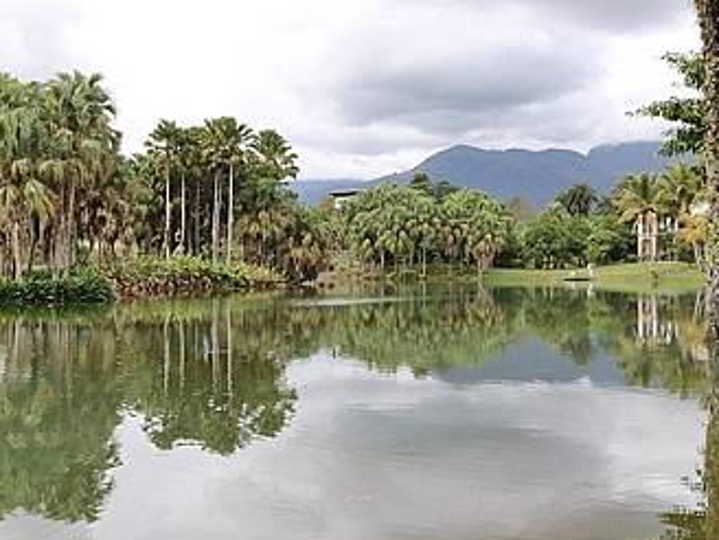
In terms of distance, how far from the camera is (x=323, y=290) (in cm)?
5573

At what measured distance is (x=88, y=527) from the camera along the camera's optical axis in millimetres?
7725

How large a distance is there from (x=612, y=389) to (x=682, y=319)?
52.8 feet

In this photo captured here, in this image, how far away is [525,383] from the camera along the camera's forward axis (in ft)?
50.6

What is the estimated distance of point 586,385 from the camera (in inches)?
589

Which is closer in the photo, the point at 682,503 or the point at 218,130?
the point at 682,503

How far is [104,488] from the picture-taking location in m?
9.01

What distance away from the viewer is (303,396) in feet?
47.7

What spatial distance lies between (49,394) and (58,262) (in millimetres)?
27512

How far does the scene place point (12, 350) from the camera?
821 inches

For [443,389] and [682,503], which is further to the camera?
[443,389]

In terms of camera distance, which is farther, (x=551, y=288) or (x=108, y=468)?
(x=551, y=288)

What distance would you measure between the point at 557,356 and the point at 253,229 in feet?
139

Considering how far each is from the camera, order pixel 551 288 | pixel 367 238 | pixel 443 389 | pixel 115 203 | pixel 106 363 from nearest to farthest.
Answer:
pixel 443 389, pixel 106 363, pixel 115 203, pixel 551 288, pixel 367 238

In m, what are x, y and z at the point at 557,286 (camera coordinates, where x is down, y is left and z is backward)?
(1.08, -13.24, -62.14)

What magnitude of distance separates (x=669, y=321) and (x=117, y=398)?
62.7 ft

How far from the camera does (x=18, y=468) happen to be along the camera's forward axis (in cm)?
995

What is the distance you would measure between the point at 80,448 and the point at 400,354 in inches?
409

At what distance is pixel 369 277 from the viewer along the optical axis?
257 ft

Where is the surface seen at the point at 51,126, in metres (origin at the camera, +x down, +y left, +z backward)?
(-5.97, 12.72, -39.14)

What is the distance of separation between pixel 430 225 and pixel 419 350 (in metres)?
57.0

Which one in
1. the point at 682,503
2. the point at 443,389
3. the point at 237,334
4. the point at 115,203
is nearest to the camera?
the point at 682,503

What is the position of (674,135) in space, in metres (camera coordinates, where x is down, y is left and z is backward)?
(-2.98, -6.96, -20.29)
